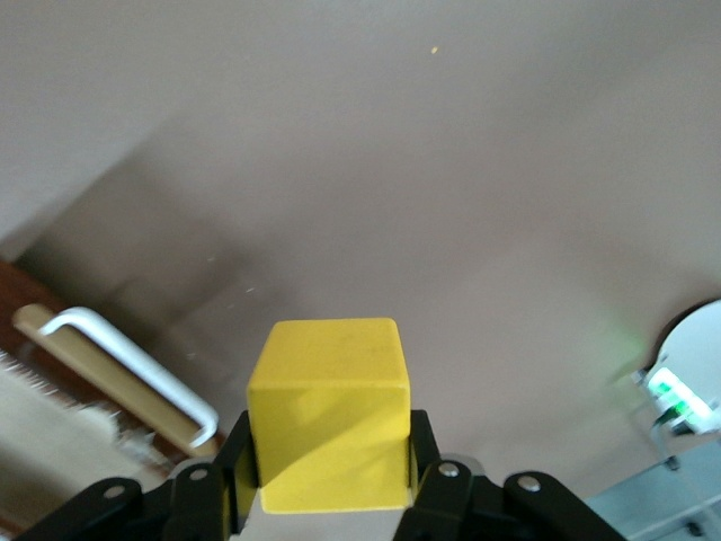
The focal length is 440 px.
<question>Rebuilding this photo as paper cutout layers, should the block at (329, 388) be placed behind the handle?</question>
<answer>no</answer>
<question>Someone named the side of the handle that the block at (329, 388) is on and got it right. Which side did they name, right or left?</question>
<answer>right</answer>
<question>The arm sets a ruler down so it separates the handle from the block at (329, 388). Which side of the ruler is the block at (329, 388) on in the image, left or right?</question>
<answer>right</answer>
